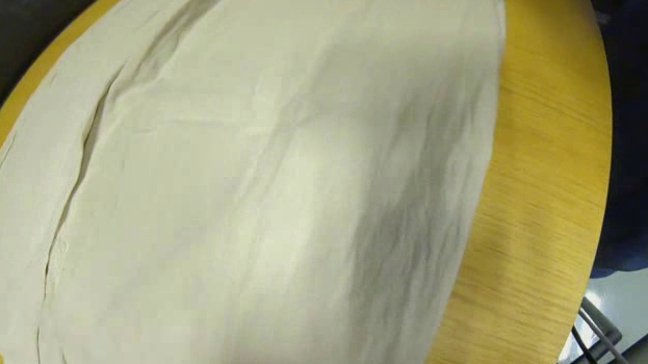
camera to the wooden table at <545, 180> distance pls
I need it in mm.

About 128 millimeters.

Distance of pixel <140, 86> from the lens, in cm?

About 18.8 centimeters.

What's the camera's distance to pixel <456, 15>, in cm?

About 17.2 centimeters.

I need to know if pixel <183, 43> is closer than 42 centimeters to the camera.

Yes.

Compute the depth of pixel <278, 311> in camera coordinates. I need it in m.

About 0.133 meters.

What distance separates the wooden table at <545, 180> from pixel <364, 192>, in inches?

About 3.3 inches.

